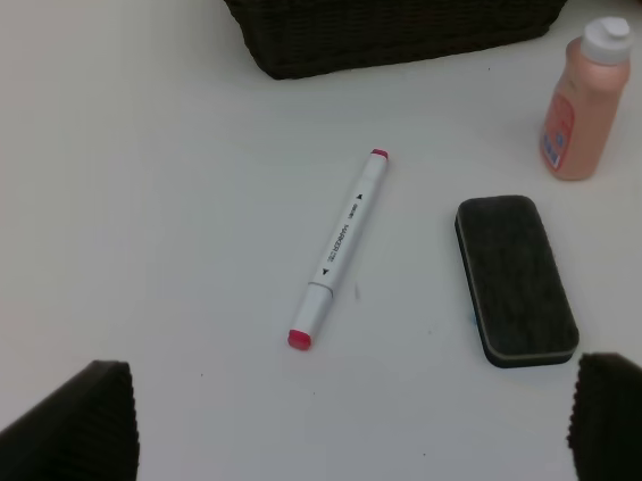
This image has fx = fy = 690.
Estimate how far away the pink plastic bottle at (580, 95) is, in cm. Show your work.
Real size: about 4.0 cm
Edges: (556, 88), (617, 106)
Apparent size = sqrt((617 - 556)^2 + (106 - 88)^2) = 64 px
Depth = focal length * real size / apparent size = 690 * 4.0 / 64 = 43.1 cm
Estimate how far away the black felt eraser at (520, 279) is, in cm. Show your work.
Real size: about 5.2 cm
Edges: (471, 291), (557, 271)
Apparent size = sqrt((557 - 471)^2 + (291 - 271)^2) = 88 px
Depth = focal length * real size / apparent size = 690 * 5.2 / 88 = 40.8 cm
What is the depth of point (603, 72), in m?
0.392
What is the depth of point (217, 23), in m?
0.571
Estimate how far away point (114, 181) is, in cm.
47.3
